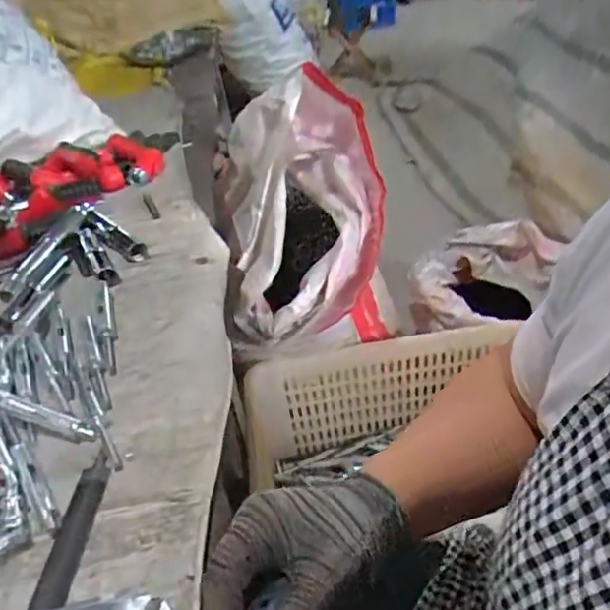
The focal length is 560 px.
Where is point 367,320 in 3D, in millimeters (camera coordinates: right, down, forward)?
(115, 28, 1036)

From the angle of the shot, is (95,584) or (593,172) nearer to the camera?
(95,584)

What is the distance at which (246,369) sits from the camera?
3.343 ft

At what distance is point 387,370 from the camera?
105.9 cm

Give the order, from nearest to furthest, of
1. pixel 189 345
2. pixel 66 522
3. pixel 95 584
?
1. pixel 95 584
2. pixel 66 522
3. pixel 189 345

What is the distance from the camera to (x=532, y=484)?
0.297 meters

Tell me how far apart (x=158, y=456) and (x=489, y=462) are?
0.284m

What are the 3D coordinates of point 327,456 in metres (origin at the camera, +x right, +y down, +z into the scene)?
(0.045, 0.308, 1.143)

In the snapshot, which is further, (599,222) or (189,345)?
(189,345)

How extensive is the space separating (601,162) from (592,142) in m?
0.067

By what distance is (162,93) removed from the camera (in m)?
1.294

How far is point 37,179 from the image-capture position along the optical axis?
0.951 metres

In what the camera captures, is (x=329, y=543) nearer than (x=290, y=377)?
Yes

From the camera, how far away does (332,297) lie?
34.19 inches

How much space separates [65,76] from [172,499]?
821mm

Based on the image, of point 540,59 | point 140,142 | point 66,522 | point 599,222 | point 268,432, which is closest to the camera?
point 599,222

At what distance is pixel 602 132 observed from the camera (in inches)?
65.37

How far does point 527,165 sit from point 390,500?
156.9cm

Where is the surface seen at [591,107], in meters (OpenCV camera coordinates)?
(0.840, -0.578, 1.643)

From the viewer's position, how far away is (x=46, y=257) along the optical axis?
73.4 cm

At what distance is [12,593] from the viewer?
1.421ft

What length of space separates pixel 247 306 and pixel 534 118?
1.217m

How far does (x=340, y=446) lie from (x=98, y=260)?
624 millimetres
